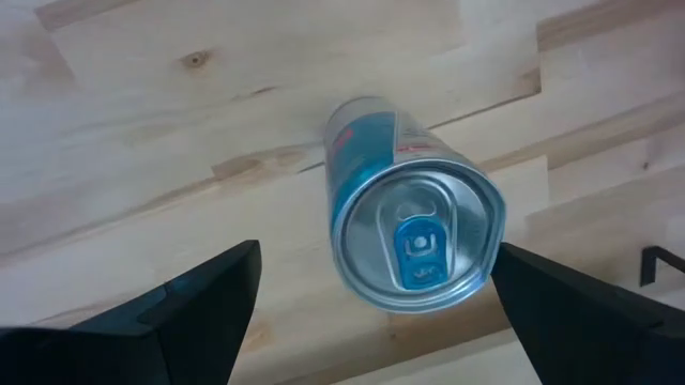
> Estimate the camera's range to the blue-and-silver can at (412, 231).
4 inches
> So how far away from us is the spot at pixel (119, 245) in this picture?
9 inches
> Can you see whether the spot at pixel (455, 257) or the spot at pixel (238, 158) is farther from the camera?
the spot at pixel (238, 158)
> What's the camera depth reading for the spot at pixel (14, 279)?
10 inches
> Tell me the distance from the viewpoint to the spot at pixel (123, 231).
9 inches
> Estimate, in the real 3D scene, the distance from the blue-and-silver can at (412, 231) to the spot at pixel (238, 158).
6 inches
